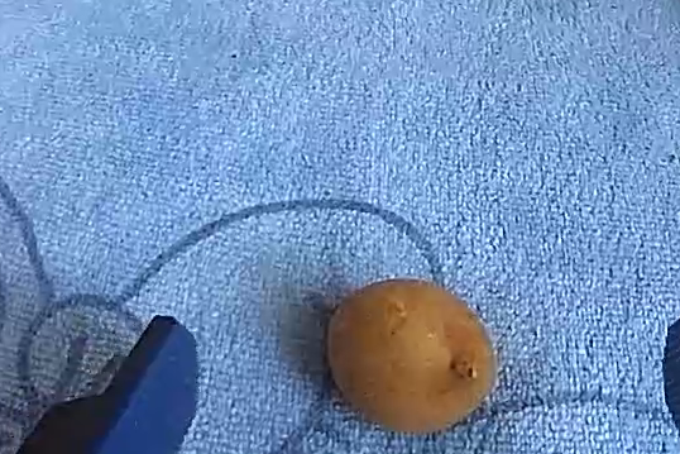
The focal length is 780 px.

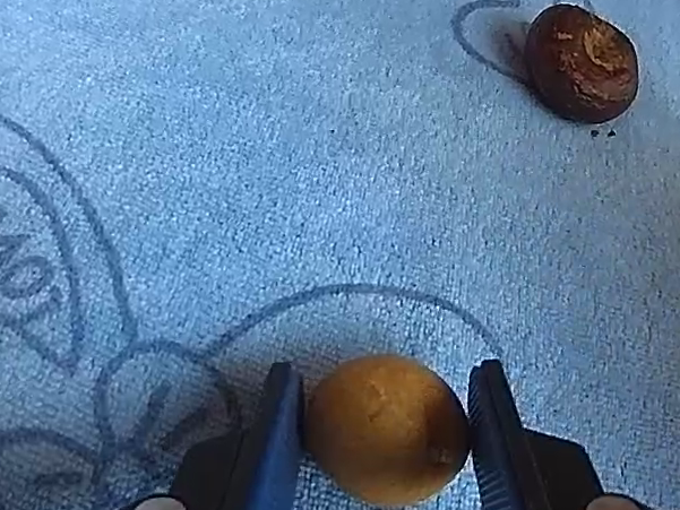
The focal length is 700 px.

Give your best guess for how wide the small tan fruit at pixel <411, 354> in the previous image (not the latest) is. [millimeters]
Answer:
29 mm
